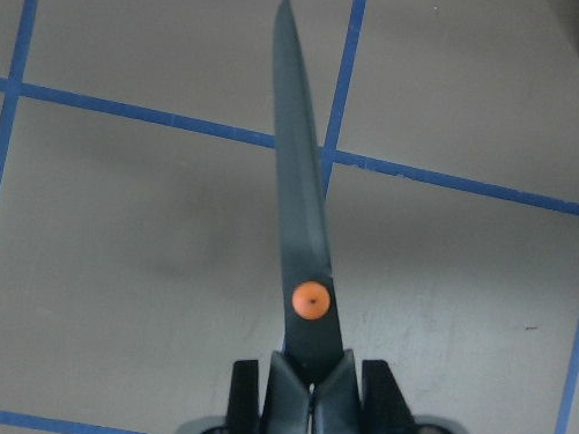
* **the spot at pixel 259,200 camera depth:** 411 millimetres
* **the spot at pixel 259,200 to the spot at pixel 547,259 straight line:** 241 millimetres
* **the spot at pixel 282,214 z-depth:** 154 millimetres
* **distance from camera to the spot at pixel 465,227:** 435 millimetres
* **the spot at pixel 361,171 distance to camera:** 421 millimetres
* **viewer distance to the spot at pixel 222,281:** 411 millimetres
* **depth reading for the spot at pixel 547,259:** 447 millimetres
* **real distance the spot at pixel 361,171 to the spot at pixel 324,133:** 42 millimetres
